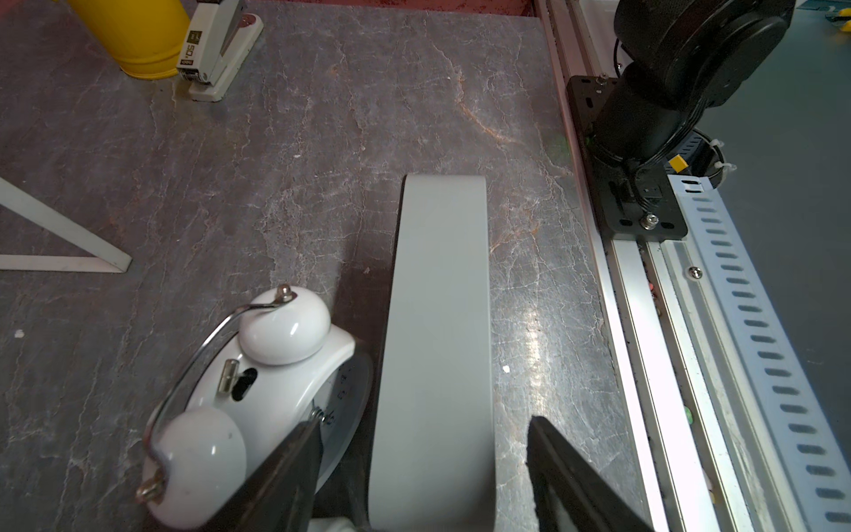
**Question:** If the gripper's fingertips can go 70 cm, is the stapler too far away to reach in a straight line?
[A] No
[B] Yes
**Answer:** [A]

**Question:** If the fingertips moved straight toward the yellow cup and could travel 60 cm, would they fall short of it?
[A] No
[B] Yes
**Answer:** [A]

